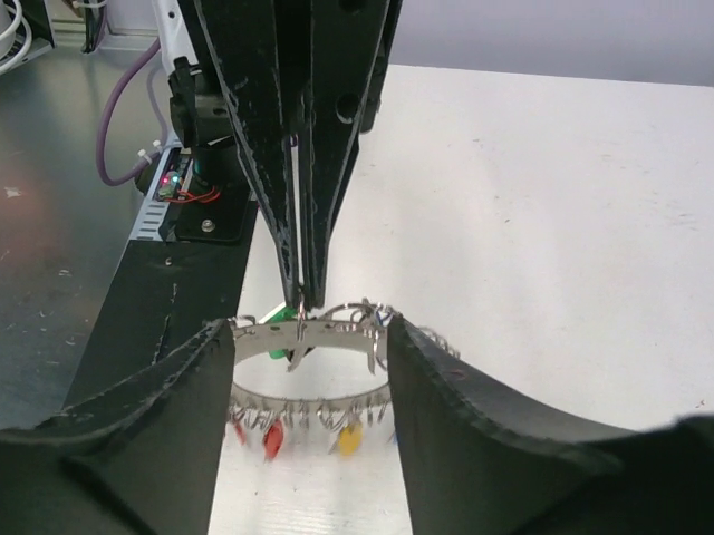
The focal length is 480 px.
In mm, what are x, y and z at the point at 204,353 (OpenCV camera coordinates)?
(-35, 20, 108)

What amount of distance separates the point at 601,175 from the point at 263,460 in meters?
0.500

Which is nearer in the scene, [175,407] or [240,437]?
[175,407]

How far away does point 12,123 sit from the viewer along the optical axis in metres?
0.570

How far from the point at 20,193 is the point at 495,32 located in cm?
66.3

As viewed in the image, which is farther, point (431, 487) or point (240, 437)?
point (240, 437)

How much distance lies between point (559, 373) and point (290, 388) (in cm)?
23.6

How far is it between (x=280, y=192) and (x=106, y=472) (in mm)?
127

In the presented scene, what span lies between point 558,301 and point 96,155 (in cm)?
51.6

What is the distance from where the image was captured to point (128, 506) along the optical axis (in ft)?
0.206

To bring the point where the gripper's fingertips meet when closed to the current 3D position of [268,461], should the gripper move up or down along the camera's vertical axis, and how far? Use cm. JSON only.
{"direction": "down", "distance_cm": 13.2}

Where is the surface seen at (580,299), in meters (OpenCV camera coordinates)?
(0.216, 0.031, 0.488)

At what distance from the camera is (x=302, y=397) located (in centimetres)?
40.0

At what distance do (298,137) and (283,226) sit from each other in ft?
0.107

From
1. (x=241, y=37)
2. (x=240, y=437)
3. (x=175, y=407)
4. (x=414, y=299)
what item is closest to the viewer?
(x=175, y=407)

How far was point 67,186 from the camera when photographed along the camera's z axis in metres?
0.515

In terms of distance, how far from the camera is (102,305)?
43.2 cm

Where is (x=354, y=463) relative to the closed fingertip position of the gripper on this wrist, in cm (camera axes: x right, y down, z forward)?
(1.2, 13.4, 22.6)

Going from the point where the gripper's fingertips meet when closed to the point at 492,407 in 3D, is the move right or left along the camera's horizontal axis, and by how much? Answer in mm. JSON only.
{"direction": "right", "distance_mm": 37}

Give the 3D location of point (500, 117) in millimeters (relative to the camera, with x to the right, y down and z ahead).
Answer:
(186, -196, 648)

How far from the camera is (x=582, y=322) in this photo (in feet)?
1.548

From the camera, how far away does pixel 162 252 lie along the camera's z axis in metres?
0.472

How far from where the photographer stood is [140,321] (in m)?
0.425

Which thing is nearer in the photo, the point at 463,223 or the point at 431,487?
the point at 431,487

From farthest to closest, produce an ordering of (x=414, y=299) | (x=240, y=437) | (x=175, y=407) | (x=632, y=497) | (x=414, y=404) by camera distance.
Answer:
(x=414, y=299) > (x=240, y=437) > (x=414, y=404) > (x=175, y=407) > (x=632, y=497)

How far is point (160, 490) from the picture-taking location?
0.075 m

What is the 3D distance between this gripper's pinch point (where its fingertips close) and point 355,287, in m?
0.322
